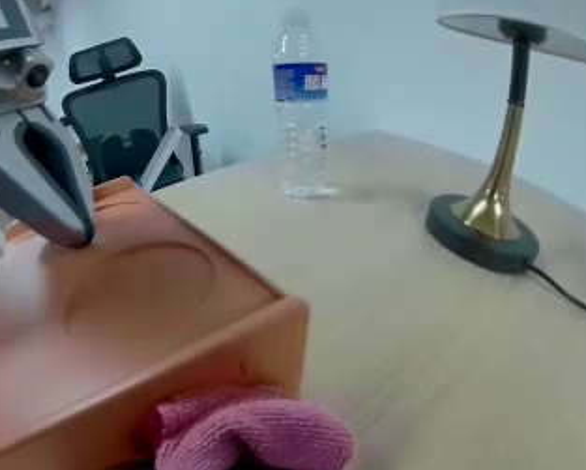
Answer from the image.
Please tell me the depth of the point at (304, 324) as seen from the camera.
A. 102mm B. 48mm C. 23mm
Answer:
A. 102mm
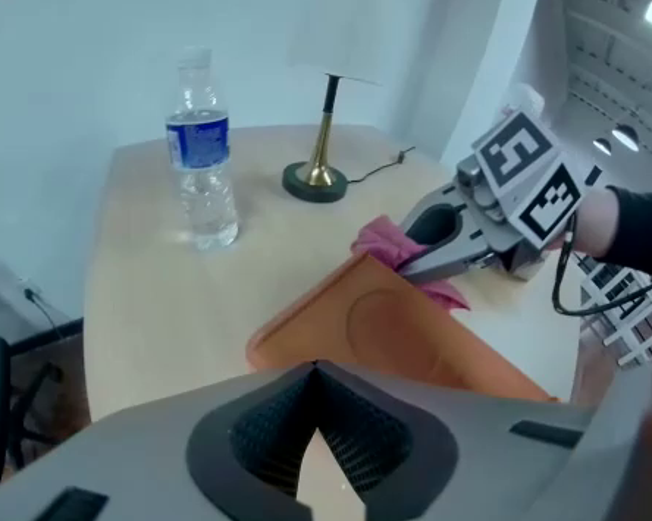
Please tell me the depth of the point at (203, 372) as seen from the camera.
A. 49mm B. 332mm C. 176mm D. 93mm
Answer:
C. 176mm
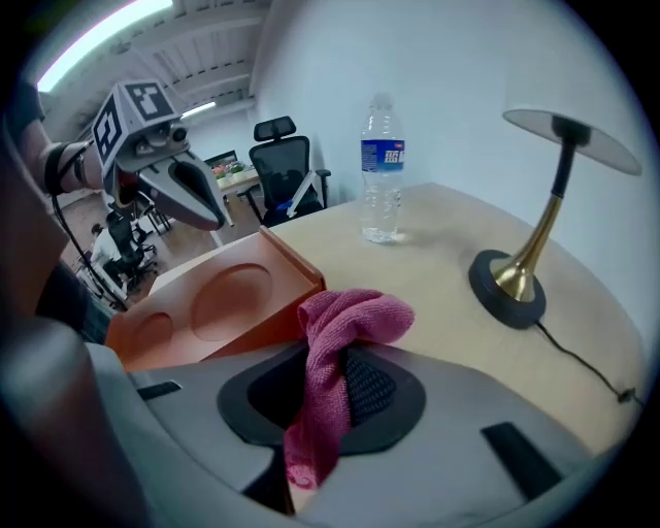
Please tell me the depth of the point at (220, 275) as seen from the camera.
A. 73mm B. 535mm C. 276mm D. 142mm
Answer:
D. 142mm
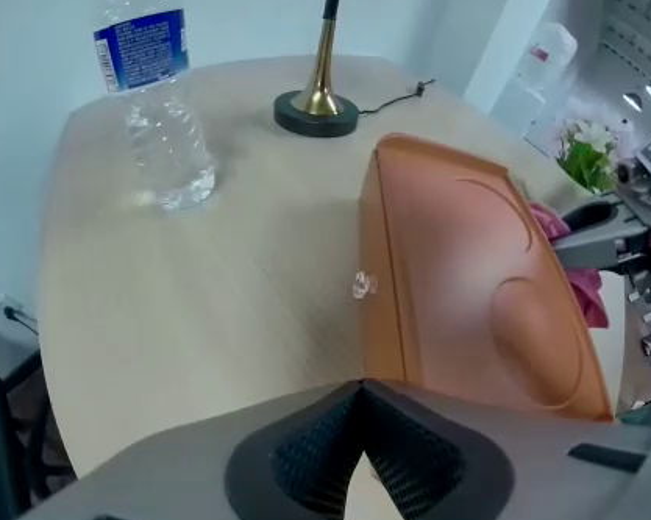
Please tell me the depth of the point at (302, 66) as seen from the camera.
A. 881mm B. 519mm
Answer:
B. 519mm
